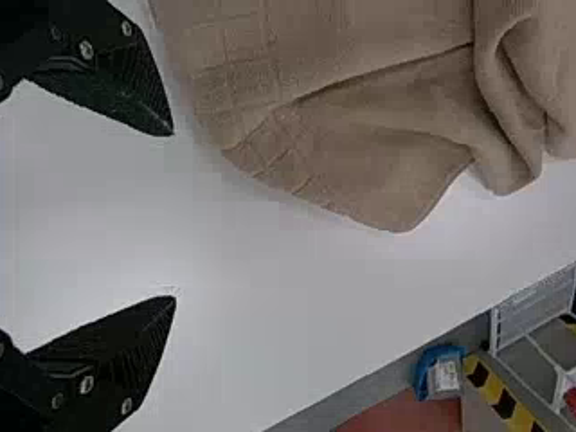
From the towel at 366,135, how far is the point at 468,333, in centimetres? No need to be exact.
198 centimetres

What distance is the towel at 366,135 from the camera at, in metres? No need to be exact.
0.33 metres

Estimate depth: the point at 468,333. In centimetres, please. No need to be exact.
197 centimetres

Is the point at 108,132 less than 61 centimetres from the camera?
Yes

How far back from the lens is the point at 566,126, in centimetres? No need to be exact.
35 centimetres

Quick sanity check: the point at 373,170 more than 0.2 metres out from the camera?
Yes

